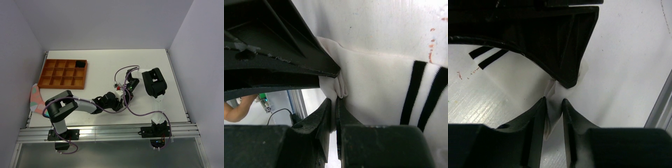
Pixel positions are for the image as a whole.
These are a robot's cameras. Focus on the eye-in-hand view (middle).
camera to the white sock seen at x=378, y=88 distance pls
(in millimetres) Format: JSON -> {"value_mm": 111}
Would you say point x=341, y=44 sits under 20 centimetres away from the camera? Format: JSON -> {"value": true}
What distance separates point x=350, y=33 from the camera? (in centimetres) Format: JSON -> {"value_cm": 11.7}
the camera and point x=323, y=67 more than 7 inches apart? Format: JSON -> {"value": false}
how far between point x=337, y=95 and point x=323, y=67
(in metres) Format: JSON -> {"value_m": 0.040}
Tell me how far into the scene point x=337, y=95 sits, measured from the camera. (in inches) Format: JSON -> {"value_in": 5.7}
